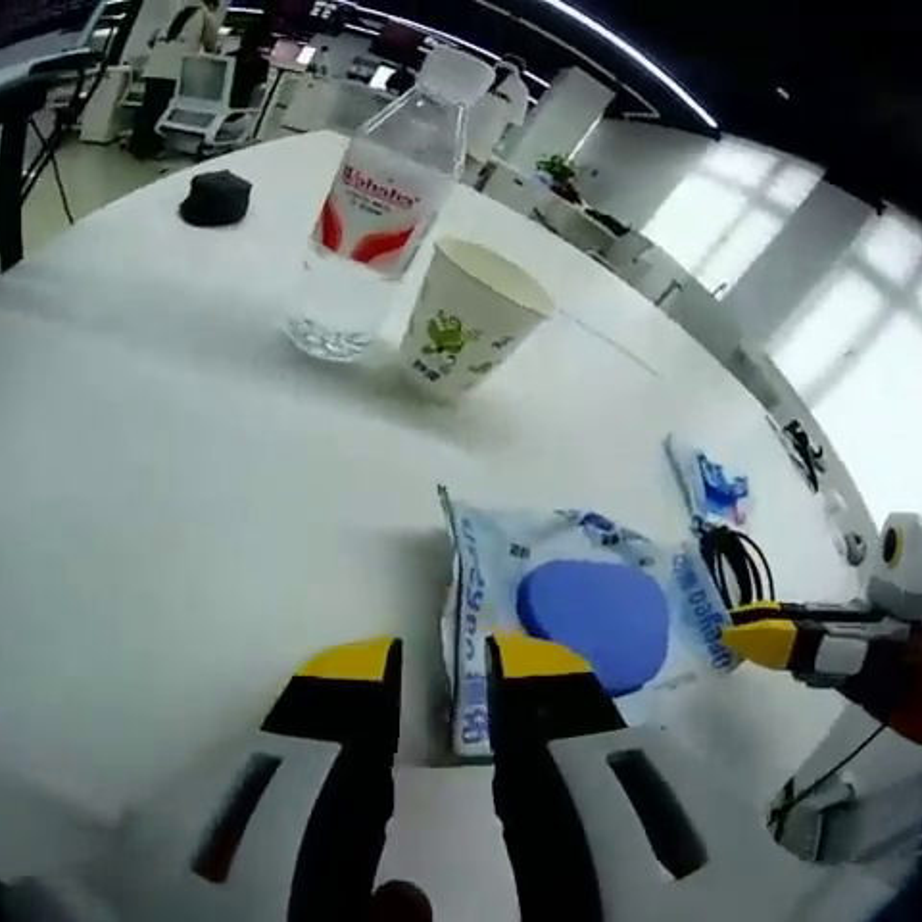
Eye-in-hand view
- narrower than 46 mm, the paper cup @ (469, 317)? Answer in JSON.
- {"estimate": false}
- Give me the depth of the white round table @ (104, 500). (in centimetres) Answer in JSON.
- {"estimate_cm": 11.6}
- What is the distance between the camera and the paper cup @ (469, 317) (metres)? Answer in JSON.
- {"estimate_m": 0.195}
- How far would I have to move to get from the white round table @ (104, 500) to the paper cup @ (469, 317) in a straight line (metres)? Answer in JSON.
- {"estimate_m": 0.186}
